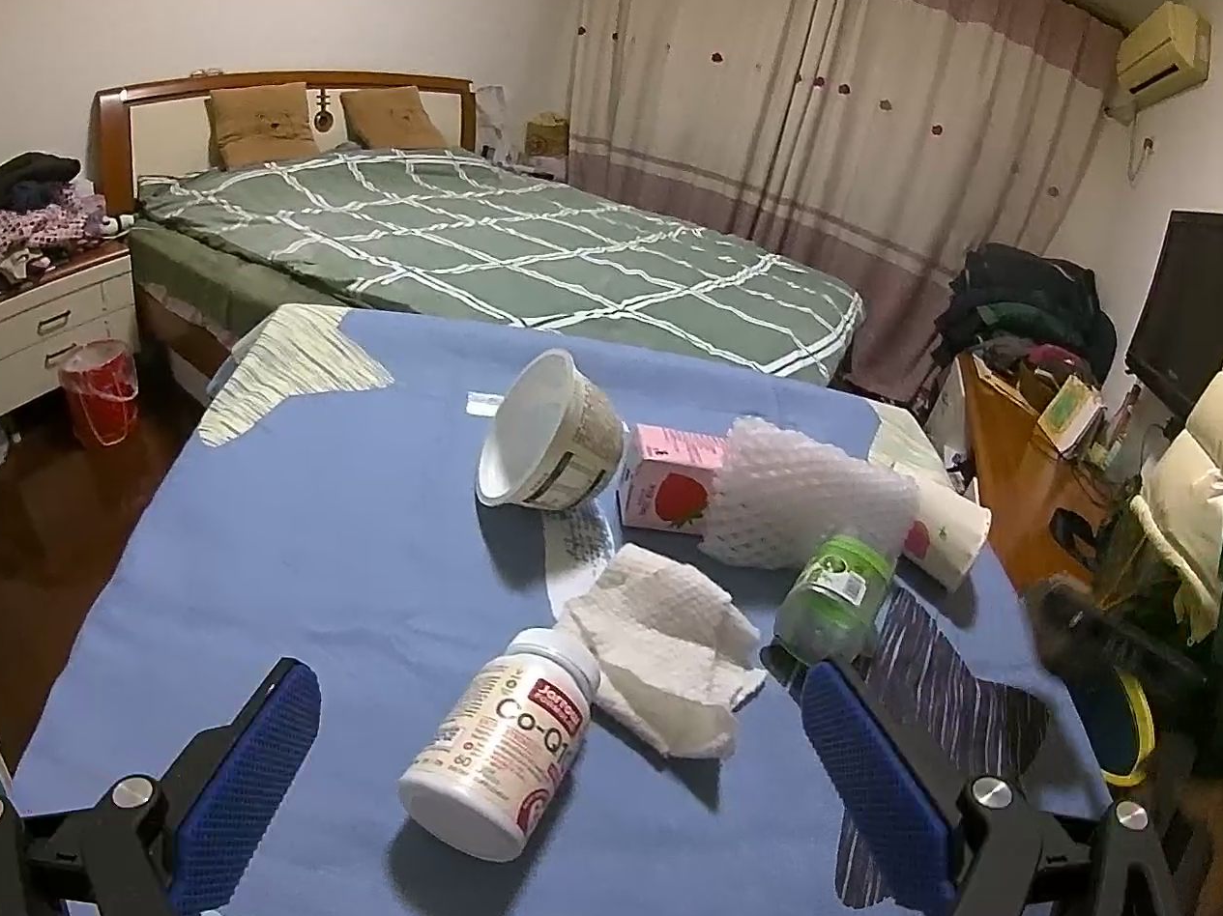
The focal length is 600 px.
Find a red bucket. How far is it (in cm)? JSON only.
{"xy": [100, 388], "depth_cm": 131.2}
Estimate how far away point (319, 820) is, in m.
0.19
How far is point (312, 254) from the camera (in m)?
1.19
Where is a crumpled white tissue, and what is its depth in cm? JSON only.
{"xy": [671, 653], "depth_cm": 26.6}
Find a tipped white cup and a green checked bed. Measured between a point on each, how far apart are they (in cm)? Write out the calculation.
Tipped white cup: pixel (550, 445), depth ≈ 29.2 cm
Green checked bed: pixel (482, 243), depth ≈ 147.4 cm
Offset in the image plane ≈ 68.9 cm
Depth offset = 147.4 − 29.2 = 118.2 cm
Straight-line distance = √(offset in the image plane² + depth offset²) = √(68.9² + 118.2²) = 136.8 cm
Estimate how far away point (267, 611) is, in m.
0.26
